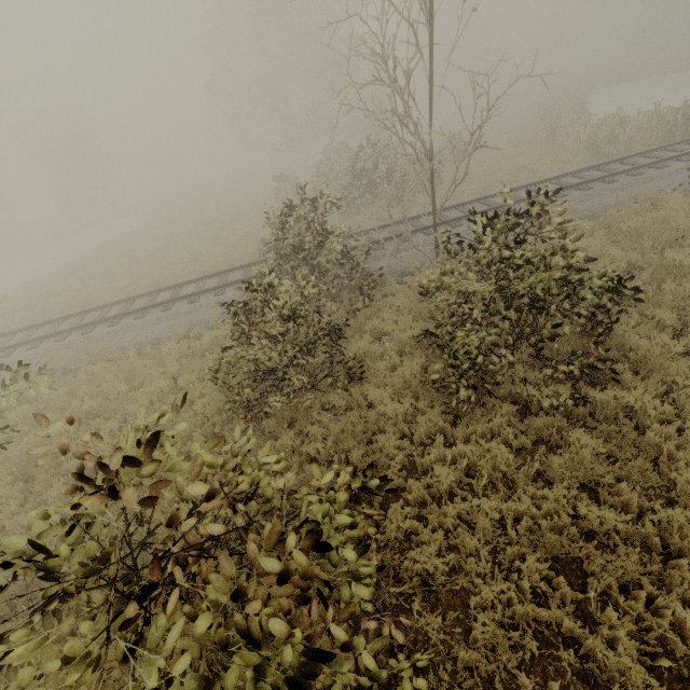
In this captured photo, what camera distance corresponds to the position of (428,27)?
655 centimetres

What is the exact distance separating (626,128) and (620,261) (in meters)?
12.6

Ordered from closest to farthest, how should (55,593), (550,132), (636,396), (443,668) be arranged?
(55,593)
(443,668)
(636,396)
(550,132)

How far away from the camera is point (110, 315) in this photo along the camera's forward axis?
13.5 m

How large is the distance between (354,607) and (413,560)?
2.71 metres

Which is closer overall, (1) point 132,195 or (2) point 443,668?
(2) point 443,668

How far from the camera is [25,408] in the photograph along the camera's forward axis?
9758 mm

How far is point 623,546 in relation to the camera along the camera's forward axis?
4.36 metres

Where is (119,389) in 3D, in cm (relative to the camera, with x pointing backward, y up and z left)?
(-919, -119, 601)

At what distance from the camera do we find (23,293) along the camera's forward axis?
815 inches

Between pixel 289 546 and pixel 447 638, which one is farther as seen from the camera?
pixel 447 638

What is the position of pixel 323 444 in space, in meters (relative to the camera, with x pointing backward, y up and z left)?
(-6.26, -1.81, 0.38)

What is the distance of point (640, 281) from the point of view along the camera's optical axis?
8281mm

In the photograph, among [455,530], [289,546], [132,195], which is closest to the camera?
[289,546]

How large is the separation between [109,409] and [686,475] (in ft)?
37.3

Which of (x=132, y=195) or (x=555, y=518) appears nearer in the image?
(x=555, y=518)

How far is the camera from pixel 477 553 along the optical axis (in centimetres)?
479

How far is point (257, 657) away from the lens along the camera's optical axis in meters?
1.91

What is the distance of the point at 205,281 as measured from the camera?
555 inches
